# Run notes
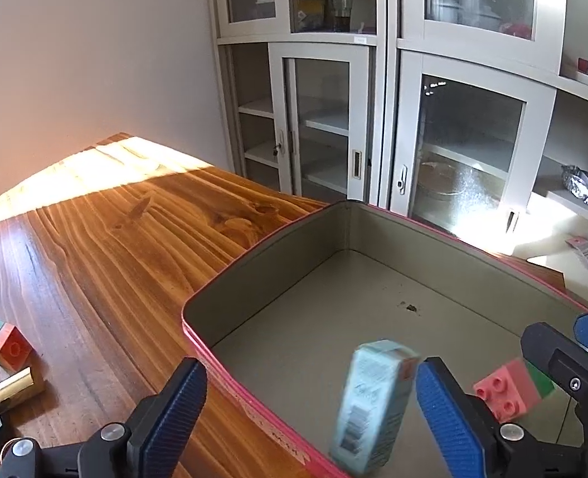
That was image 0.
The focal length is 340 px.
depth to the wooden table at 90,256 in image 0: 34.3 centimetres
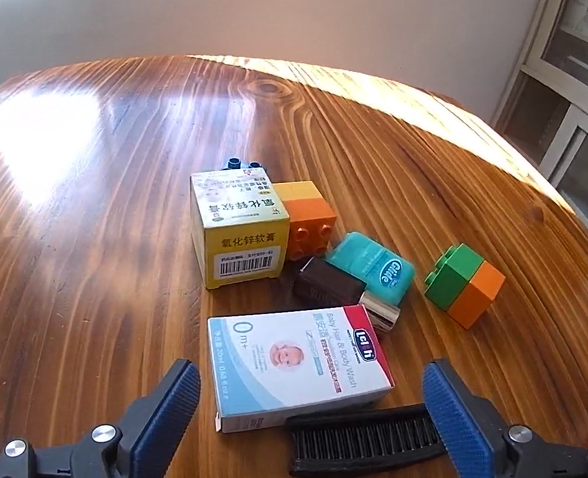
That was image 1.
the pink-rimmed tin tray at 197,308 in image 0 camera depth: 20.5 centimetres
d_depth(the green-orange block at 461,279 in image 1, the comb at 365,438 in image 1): 6.1 centimetres
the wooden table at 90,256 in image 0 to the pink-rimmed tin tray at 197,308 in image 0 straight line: 22.3 centimetres
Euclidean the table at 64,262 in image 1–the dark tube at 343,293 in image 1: 17.1 centimetres
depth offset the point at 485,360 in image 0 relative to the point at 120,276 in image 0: -10.0 centimetres
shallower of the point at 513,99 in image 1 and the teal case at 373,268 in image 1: the teal case at 373,268 in image 1
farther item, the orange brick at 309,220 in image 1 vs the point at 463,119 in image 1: the point at 463,119 in image 1
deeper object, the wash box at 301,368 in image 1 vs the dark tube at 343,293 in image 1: the dark tube
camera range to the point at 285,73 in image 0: 116.5 centimetres
